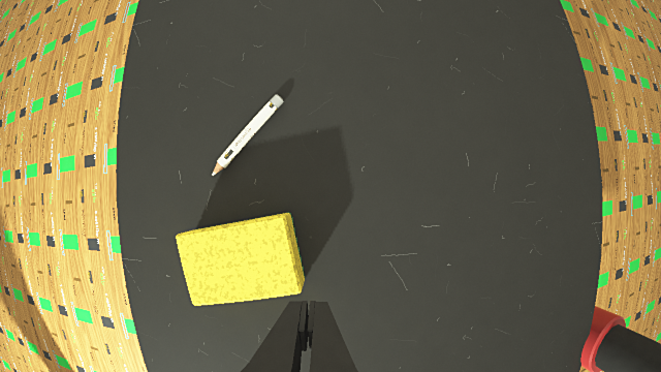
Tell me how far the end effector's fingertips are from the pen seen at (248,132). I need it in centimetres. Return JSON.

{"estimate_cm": 17.8}

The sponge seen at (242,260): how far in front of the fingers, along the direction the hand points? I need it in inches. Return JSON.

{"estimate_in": 3.7}

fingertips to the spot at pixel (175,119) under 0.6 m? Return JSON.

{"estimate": true}

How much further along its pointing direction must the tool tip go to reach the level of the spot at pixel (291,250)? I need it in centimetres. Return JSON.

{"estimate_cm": 9.9}

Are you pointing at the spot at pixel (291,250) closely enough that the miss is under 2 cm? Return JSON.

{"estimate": false}

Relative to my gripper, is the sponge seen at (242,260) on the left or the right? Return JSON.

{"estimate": "left"}

